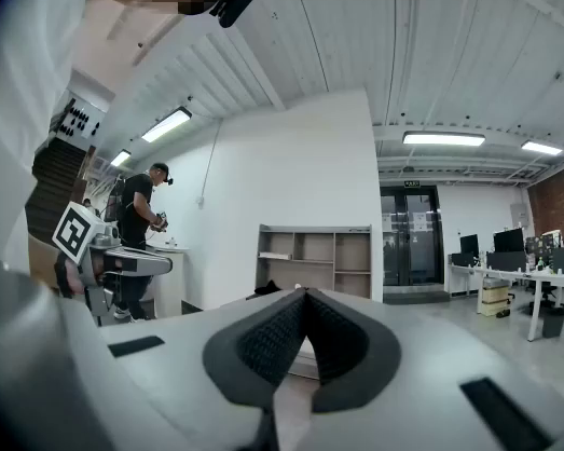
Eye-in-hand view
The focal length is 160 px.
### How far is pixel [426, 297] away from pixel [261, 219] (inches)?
Approximately 150.5 in.

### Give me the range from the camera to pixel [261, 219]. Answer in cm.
Approximately 158.4 cm.

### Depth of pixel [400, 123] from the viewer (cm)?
Approximately 174.7 cm.

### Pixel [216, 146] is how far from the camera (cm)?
Approximately 212.4 cm.

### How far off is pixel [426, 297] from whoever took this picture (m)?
Approximately 2.583 m.

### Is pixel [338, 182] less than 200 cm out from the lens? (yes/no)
Yes.

